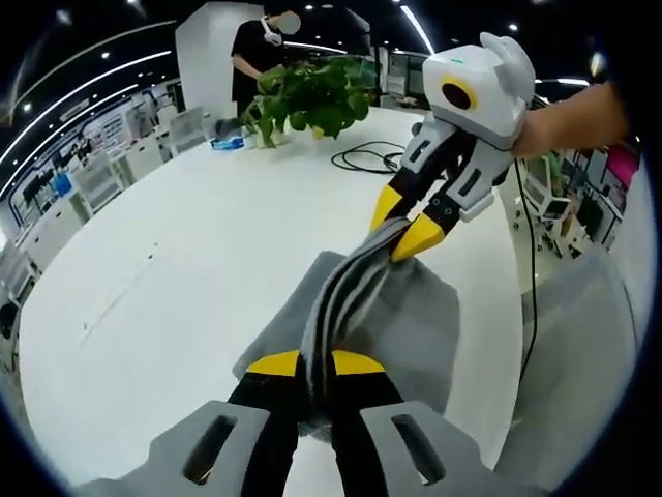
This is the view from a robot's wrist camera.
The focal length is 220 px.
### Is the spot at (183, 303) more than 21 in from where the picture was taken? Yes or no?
No

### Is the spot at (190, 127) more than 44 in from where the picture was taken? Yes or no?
Yes

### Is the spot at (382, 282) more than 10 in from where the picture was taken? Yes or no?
No

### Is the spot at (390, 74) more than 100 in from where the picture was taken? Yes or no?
Yes

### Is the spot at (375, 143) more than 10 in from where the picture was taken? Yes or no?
Yes

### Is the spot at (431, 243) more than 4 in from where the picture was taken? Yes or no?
Yes

